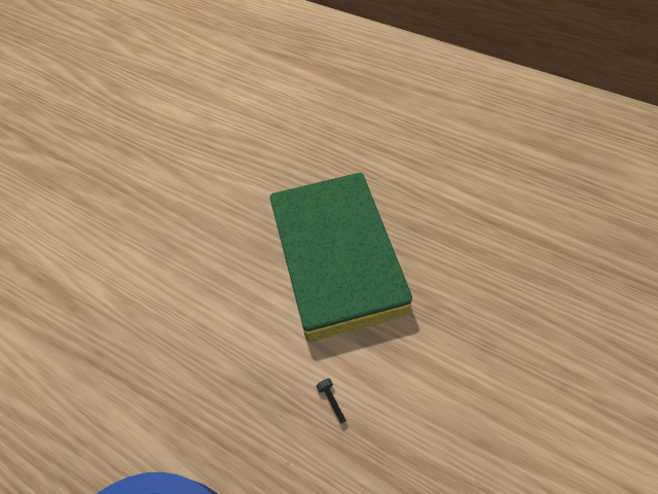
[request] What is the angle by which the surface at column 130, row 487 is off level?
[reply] 0 deg
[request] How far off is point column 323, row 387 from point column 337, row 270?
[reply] 7.1 centimeters
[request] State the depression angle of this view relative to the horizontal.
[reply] 58 deg
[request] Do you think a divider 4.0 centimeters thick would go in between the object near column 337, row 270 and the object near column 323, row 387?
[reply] no
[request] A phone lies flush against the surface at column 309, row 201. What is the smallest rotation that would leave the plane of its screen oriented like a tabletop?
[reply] 0 deg
